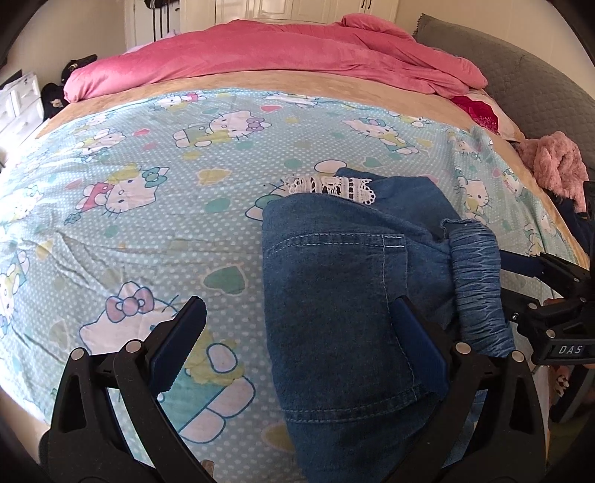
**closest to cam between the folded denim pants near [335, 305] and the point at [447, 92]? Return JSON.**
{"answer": "folded denim pants near [335, 305]"}

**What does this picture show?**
Black robotic grippers are handling a folded denim garment on a bed in a bedroom.

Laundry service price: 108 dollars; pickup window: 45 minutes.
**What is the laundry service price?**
The laundry service price is 108 dollars.

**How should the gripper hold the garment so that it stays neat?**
Grip it gently and keep the folds flat.

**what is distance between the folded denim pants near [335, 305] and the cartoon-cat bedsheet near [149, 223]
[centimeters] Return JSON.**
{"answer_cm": 17.1}

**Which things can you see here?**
Bed, bedding, folded denim garment, robotic grippers, white drawers, grey headboard.

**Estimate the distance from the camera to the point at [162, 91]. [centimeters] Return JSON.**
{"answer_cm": 39.8}

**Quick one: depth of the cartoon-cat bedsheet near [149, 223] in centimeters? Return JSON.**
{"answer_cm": 17.4}

